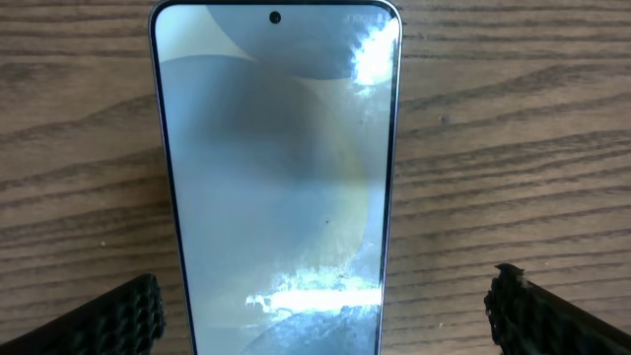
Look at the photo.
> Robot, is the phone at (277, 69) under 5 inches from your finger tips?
yes
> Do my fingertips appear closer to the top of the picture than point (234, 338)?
yes
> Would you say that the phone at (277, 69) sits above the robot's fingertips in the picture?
yes
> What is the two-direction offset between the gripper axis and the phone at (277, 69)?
0.4 inches to the left, then 2.3 inches up
